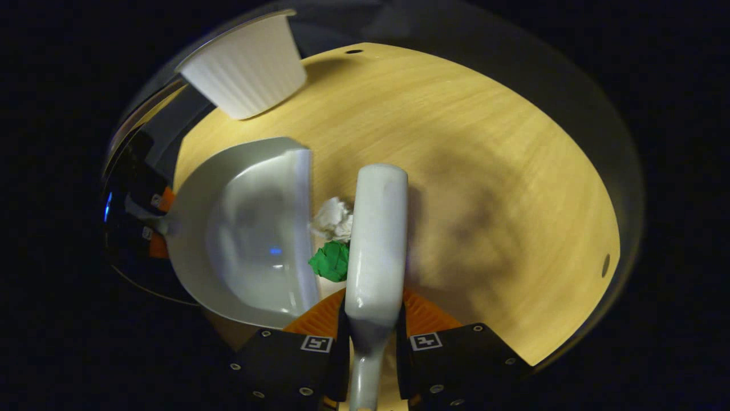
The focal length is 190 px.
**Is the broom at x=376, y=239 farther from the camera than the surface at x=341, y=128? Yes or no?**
no

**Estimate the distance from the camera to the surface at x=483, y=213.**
158 millimeters

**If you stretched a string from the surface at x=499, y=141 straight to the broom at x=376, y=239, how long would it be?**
218 millimeters

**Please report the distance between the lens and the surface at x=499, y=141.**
176 millimeters

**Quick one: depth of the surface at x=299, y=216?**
177 millimeters

